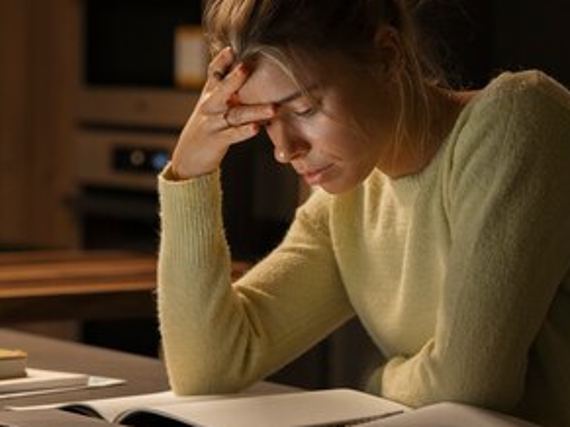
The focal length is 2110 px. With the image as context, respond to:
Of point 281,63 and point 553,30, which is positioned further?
point 553,30

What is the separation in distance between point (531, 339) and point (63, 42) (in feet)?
11.5

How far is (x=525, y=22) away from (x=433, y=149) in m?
2.58

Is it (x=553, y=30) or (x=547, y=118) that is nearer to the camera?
(x=547, y=118)

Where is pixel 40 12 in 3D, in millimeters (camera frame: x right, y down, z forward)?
(-644, -528, 5540)

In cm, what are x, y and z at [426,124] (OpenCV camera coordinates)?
(16, -10, 233)

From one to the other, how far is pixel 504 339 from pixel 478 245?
0.10 m

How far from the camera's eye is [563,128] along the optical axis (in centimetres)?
218

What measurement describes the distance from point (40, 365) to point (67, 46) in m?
2.89

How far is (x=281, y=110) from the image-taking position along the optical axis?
7.52 ft

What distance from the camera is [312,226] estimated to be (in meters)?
2.56

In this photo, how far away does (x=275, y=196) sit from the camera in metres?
4.74

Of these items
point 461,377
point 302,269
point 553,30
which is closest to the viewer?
point 461,377

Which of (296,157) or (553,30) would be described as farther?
(553,30)

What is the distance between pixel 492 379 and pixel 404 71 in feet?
1.30

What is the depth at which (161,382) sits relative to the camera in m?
2.55

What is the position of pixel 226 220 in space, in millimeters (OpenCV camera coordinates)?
(-135, 16, 4863)

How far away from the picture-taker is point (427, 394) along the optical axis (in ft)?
7.13

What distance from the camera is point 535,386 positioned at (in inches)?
86.5

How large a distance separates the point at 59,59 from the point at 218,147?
3.15 m

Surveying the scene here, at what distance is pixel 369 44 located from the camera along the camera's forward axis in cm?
231

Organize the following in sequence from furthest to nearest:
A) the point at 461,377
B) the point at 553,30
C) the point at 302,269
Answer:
the point at 553,30 > the point at 302,269 > the point at 461,377

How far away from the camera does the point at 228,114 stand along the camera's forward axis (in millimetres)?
2338
